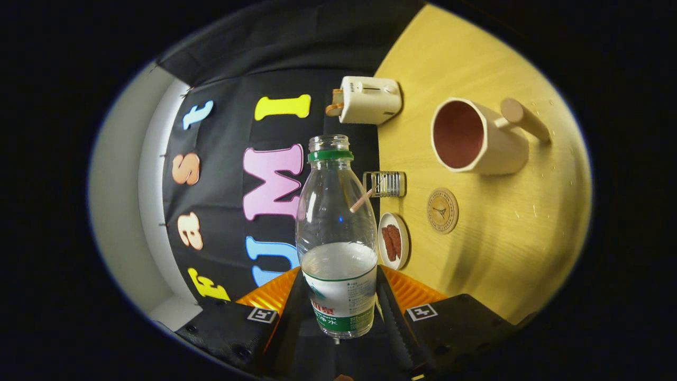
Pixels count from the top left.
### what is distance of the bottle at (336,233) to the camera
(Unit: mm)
Somewhere near 103 millimeters.

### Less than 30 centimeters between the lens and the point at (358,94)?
no

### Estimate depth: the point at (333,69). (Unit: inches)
27.4 inches.

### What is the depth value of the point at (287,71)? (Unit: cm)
68.0 centimeters or so.

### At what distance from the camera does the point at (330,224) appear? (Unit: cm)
About 10.3 centimeters.

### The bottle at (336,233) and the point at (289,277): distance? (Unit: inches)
They're about 2.5 inches apart.

